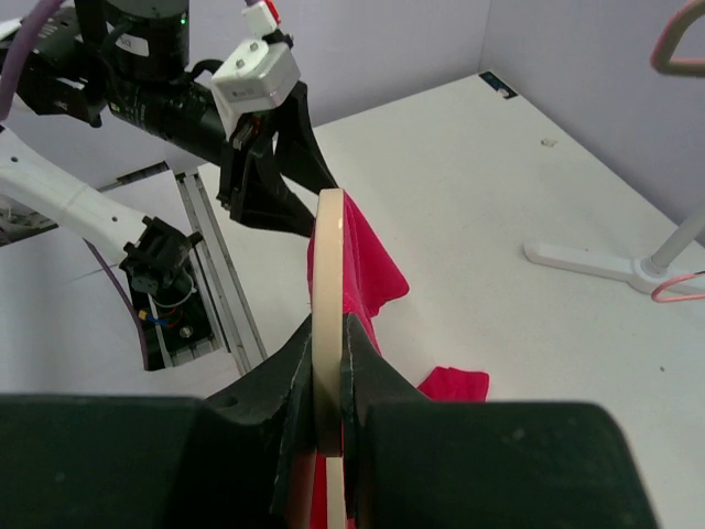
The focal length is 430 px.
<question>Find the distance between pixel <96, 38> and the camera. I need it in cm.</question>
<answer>30.7 cm</answer>
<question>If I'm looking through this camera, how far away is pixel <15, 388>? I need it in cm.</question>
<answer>61.4 cm</answer>
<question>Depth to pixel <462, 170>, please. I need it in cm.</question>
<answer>81.9 cm</answer>
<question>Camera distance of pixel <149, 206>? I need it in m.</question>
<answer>0.801 m</answer>
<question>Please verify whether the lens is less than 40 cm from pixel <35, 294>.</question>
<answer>no</answer>
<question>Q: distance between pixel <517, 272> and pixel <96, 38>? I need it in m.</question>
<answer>0.606 m</answer>
